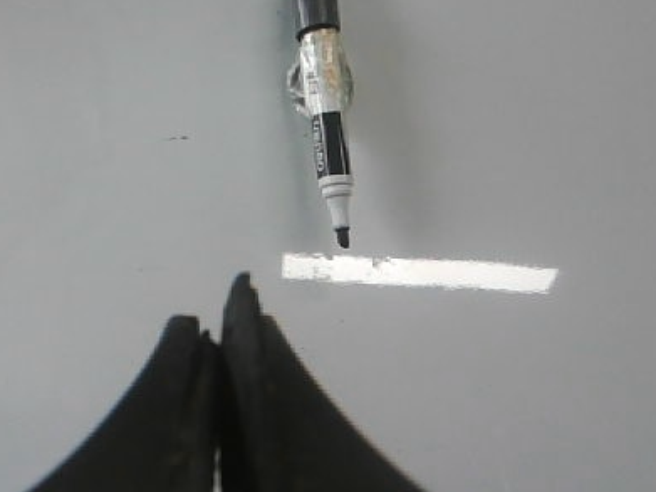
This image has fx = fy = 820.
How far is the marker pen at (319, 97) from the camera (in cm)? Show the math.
True size ≈ 2.8 cm
Edges: (291, 97), (351, 97)
Size in pixels = 351 − 291 = 60 px
Depth = focal length × true size ÷ size in pixels = 820 × 2.8 ÷ 60 = 38.3 cm
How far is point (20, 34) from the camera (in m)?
0.39
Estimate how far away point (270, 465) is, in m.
0.08
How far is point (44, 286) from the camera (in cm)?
36.6
